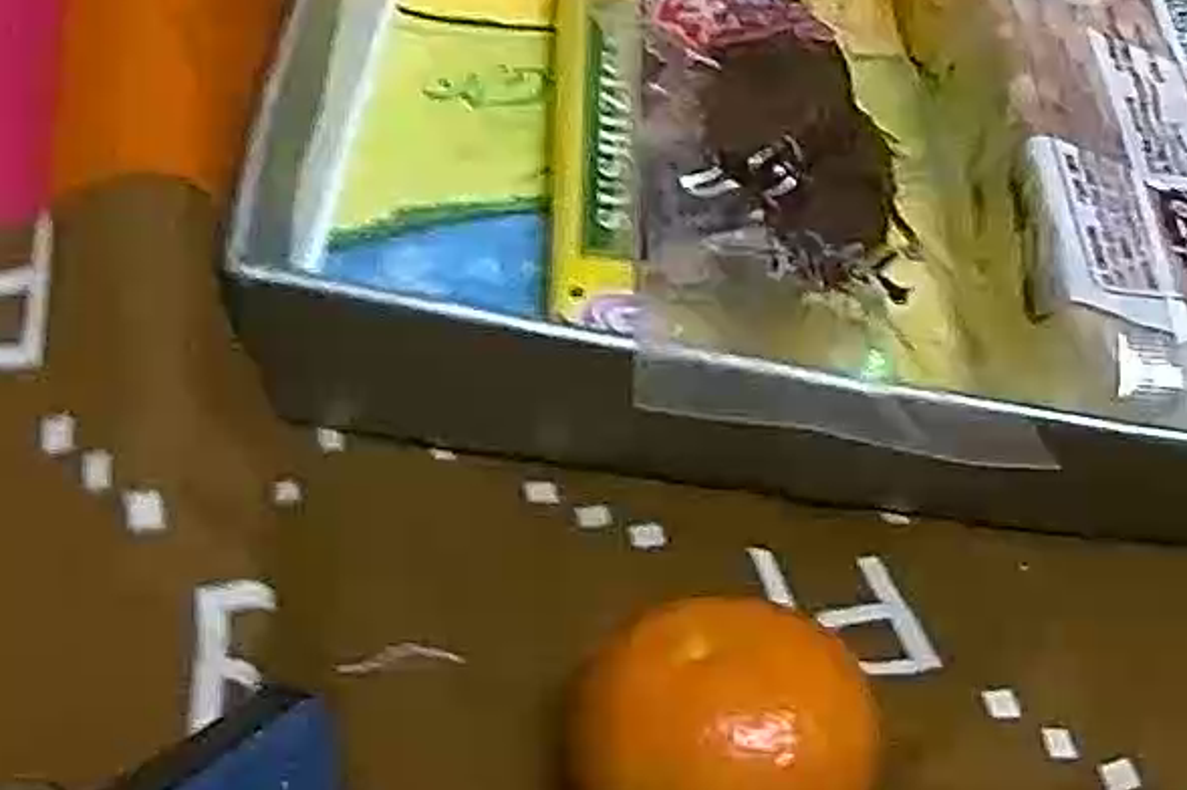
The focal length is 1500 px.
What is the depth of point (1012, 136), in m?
0.231
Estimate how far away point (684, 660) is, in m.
0.153
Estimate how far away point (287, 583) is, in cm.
16.6
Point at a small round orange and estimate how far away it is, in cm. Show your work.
Pixel: (722, 742)
Edges: (563, 744), (881, 744)
Size in pixels = 881 - 563 = 318 px
Real size ≈ 3.4 cm
Distance = focal length × real size / size in pixels = 1500 × 3.4 / 318 = 16.0 cm
